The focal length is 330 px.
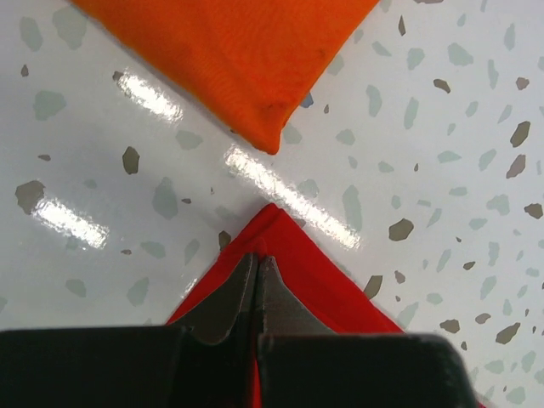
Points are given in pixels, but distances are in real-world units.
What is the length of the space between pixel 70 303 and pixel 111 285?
2.3cm

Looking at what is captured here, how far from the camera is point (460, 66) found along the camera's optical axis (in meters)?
0.210

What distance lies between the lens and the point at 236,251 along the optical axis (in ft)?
0.625

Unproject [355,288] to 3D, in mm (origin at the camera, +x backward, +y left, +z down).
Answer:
(-216, -51, 53)

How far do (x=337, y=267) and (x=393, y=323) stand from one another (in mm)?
63

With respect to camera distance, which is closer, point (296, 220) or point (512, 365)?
point (296, 220)

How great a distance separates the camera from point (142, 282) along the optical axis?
0.597 ft

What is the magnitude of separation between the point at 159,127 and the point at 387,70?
0.136m

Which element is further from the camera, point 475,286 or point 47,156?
point 475,286

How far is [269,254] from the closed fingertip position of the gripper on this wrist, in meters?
0.048

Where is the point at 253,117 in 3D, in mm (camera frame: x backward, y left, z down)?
(-153, 11, -41)

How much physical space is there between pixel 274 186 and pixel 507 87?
174 mm

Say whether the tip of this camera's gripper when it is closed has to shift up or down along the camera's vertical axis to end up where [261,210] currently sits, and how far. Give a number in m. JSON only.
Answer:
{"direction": "up", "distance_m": 0.022}

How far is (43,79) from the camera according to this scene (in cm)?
15.5

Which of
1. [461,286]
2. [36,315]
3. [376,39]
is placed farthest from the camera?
[461,286]

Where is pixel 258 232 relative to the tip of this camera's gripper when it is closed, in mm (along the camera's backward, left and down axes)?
(-44, 3, -10)

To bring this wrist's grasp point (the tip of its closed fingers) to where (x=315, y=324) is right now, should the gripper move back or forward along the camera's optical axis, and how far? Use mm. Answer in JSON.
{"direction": "back", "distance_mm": 71}

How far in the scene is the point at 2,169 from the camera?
0.514 feet

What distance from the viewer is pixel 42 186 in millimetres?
162

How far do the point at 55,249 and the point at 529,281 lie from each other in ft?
1.072

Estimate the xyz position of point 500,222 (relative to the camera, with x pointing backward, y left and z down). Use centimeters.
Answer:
(-24.0, -16.3, 1.1)

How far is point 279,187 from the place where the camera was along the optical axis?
0.633 ft

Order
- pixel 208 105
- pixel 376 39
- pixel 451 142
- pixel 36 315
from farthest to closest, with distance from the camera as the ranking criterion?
1. pixel 451 142
2. pixel 376 39
3. pixel 36 315
4. pixel 208 105

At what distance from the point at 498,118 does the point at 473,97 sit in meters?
0.027

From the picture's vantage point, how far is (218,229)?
0.616 ft

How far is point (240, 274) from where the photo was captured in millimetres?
115

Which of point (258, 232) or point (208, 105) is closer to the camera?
point (208, 105)
